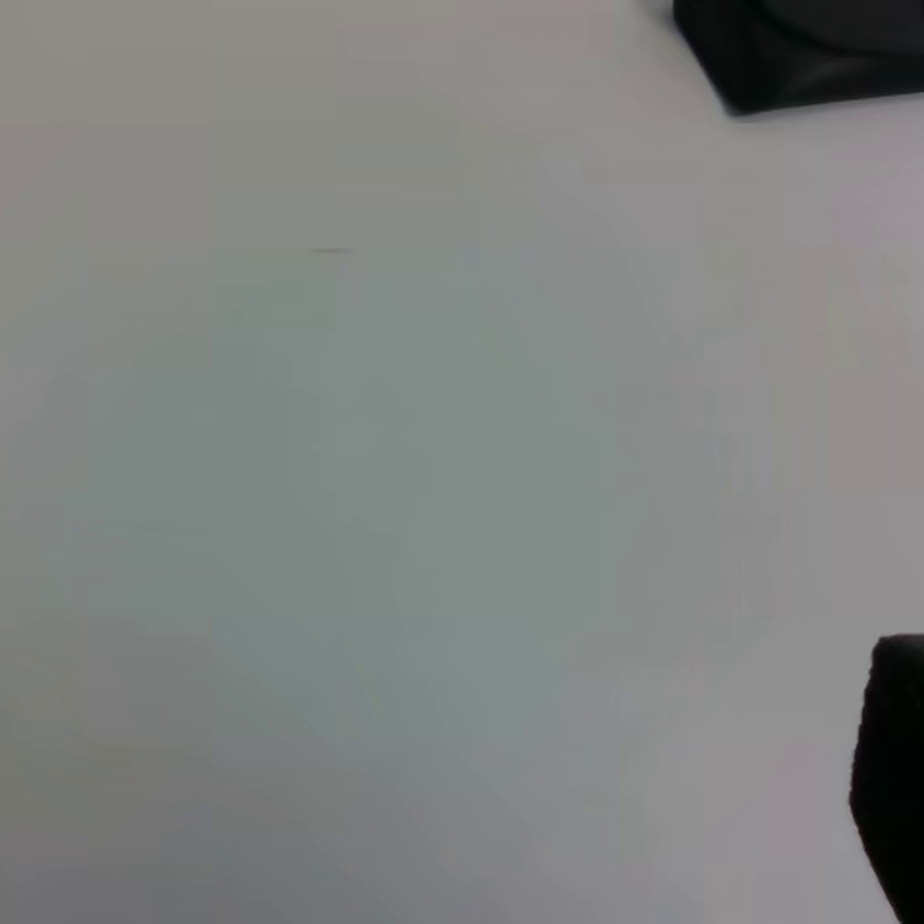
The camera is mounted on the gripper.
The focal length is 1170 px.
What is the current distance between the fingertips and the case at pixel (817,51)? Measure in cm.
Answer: The case at pixel (817,51) is 43.5 centimeters away.
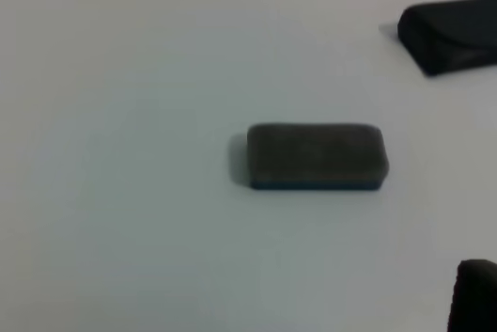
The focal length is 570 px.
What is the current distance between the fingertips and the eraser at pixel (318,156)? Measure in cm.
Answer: The eraser at pixel (318,156) is 35.7 centimeters away.
